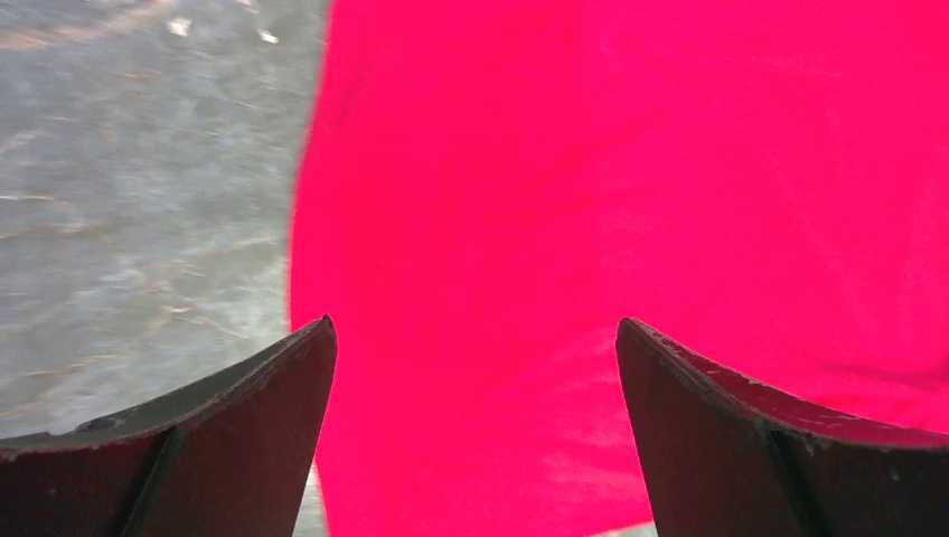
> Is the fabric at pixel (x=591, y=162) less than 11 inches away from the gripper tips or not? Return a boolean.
True
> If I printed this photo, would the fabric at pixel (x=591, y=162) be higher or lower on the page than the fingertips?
Higher
